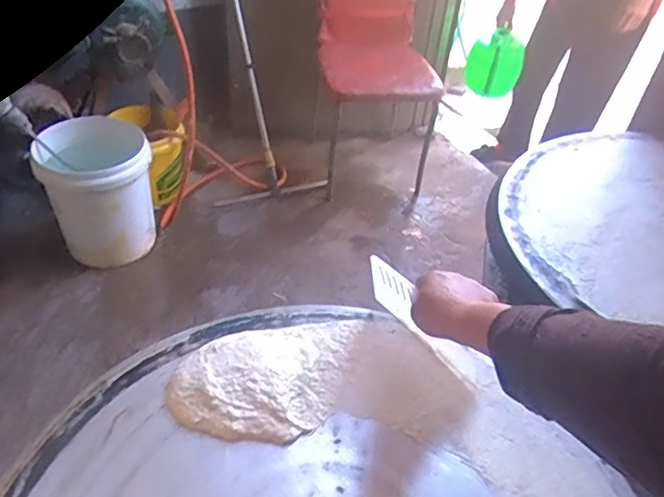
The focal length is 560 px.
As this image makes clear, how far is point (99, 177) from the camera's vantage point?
5.277ft

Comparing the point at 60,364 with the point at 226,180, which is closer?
the point at 60,364

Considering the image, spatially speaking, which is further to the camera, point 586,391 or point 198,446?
point 198,446

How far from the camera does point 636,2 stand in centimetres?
212.4

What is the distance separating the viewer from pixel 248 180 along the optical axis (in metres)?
2.14

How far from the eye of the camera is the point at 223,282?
175.1 centimetres

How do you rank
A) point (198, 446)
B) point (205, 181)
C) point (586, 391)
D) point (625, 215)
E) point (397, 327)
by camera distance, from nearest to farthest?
point (586, 391)
point (198, 446)
point (397, 327)
point (625, 215)
point (205, 181)

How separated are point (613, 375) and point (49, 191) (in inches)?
65.39

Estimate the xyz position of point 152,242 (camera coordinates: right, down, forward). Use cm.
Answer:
(-61.5, -2.0, 193.3)

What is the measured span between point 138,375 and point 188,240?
147.8 centimetres

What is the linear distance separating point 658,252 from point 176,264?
5.107ft

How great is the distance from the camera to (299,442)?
0.57 meters

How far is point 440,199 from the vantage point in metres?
2.33

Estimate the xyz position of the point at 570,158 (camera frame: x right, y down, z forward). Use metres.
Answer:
(0.474, -0.180, 1.121)

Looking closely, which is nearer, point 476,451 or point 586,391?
point 586,391

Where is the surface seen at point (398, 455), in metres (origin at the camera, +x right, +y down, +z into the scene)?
(0.068, 0.210, 0.571)

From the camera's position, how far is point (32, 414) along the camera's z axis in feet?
4.62

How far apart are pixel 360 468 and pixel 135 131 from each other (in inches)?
61.88

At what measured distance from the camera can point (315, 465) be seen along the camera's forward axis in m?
0.55

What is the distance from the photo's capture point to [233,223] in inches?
84.55

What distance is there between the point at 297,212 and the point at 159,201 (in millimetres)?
520

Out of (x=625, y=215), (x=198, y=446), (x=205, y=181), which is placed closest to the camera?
(x=198, y=446)

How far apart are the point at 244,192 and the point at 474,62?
4.409 ft
